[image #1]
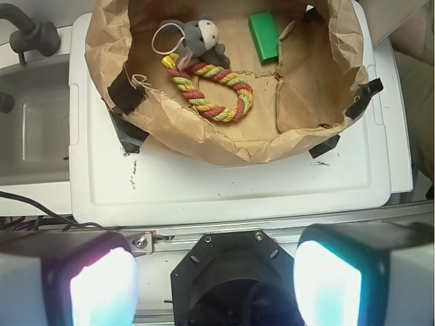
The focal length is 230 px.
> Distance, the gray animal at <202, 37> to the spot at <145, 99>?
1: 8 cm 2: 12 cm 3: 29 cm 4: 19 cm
2: 12 cm
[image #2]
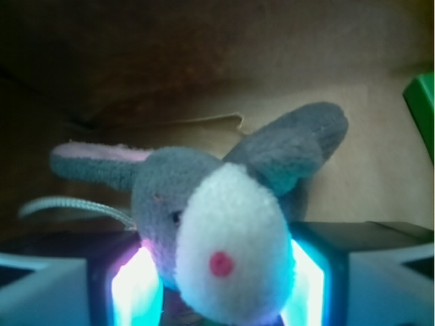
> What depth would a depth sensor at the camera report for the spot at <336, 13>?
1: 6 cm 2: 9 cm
2: 9 cm
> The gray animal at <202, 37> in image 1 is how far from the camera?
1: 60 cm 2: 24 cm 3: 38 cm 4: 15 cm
2: 24 cm
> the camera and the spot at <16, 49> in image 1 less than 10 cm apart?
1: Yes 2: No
2: No
